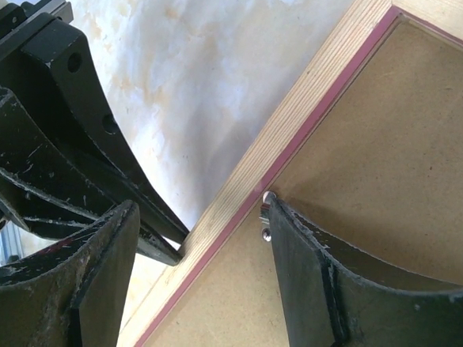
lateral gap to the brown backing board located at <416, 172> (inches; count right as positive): 2.9
